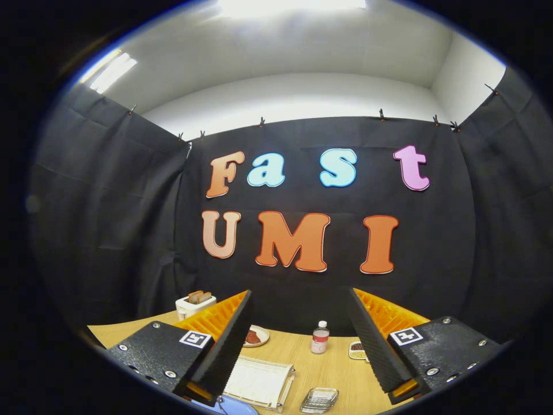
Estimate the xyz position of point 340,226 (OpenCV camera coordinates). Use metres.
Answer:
(0.281, 0.098, 0.799)

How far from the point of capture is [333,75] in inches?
52.68

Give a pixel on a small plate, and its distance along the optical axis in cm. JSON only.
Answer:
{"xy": [256, 336], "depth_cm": 62.0}

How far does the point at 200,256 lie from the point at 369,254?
94.4 cm

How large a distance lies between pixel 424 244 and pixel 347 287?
16.40 inches

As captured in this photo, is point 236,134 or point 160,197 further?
point 236,134

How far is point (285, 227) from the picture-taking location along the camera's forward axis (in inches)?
35.05

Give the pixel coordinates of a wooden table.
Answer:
[329, 363]

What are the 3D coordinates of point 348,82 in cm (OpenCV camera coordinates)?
(60.3, -133.3, 125.9)

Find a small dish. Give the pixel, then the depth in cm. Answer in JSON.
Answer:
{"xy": [356, 349], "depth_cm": 46.1}

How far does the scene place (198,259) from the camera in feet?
3.484

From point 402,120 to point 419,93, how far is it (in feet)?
2.769

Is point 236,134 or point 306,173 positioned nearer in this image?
point 306,173

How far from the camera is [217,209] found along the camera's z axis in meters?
1.091

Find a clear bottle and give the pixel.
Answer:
[321, 338]

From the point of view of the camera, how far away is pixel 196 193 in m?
1.205

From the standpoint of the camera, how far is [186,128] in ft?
5.326

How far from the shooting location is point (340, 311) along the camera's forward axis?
684 millimetres

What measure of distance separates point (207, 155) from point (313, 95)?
1.012 metres

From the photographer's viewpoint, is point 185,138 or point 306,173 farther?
point 185,138

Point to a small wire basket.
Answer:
[319,400]

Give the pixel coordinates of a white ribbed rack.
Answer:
[260,381]

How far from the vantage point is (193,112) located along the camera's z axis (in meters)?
1.723
